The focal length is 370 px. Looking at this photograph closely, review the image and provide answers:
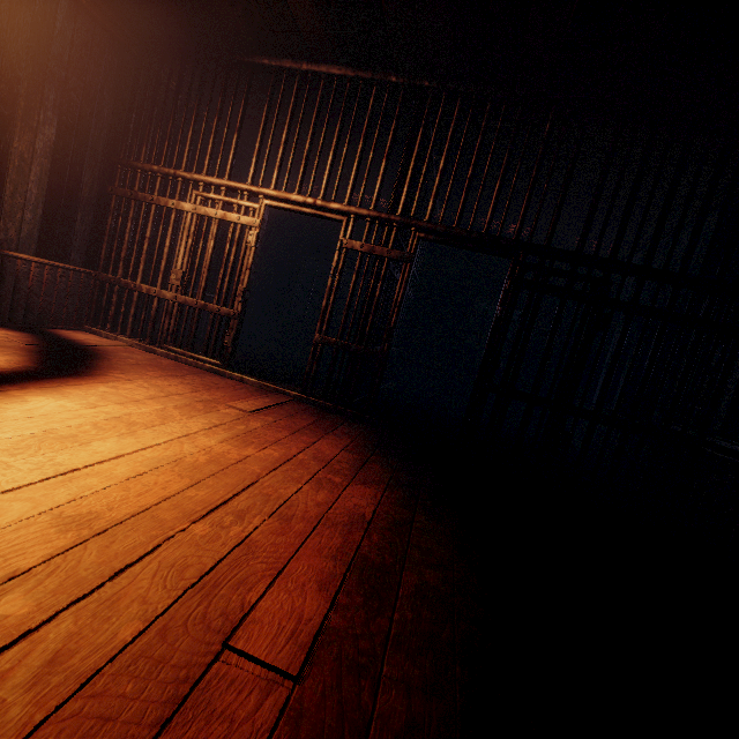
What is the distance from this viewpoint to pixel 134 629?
114 centimetres

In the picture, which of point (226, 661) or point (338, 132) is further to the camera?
point (338, 132)

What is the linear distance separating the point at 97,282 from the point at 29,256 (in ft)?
2.82

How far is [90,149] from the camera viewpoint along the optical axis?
4758 millimetres

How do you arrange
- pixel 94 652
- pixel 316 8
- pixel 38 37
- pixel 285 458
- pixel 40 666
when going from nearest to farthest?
pixel 40 666 < pixel 94 652 < pixel 285 458 < pixel 316 8 < pixel 38 37

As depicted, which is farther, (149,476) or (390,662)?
(149,476)

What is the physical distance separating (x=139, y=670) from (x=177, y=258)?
16.4ft

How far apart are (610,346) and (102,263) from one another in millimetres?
8438

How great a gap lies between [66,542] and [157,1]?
5.56m

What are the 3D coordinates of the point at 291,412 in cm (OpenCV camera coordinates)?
(-84, 47, 400)

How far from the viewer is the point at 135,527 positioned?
1588 mm

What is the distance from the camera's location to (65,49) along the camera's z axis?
4207mm

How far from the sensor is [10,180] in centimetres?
407

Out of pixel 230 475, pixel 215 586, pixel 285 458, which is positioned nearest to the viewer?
pixel 215 586

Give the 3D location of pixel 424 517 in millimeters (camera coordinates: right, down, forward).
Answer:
(356, 963, 2398)

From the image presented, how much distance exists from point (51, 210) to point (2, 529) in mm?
4769

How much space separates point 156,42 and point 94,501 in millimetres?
5973

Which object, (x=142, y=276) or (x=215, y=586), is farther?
(x=142, y=276)

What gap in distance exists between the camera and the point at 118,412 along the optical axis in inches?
108

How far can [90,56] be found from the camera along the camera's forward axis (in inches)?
176

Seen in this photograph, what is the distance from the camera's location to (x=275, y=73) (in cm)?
456

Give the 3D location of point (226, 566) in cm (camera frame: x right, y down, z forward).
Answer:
(-58, 80, 150)

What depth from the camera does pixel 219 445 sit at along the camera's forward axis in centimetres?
266
